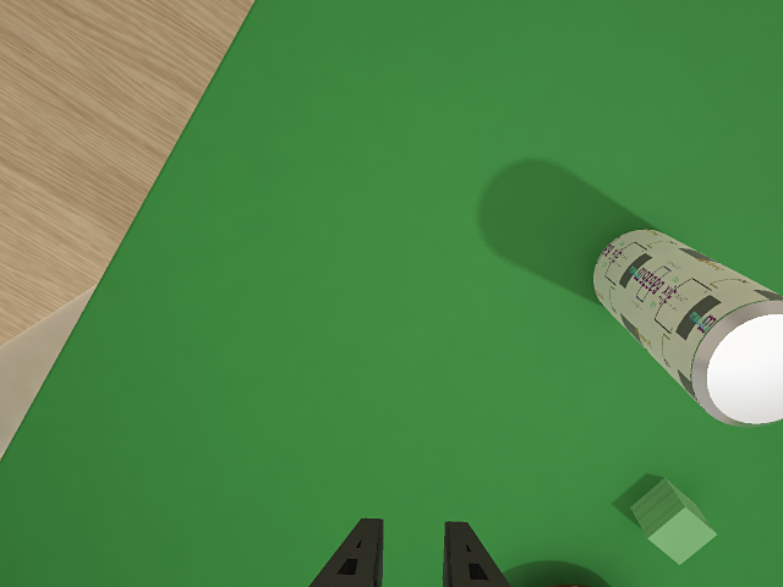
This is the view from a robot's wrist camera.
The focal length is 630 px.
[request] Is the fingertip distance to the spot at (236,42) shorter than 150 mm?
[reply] no
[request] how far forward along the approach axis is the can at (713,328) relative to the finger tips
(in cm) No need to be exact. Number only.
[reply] 12
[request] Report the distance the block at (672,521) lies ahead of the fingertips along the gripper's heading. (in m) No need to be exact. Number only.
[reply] 0.23
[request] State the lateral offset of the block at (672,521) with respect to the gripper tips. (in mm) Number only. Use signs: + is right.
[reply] +153
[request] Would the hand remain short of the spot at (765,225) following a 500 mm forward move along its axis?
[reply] no
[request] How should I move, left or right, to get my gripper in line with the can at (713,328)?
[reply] right
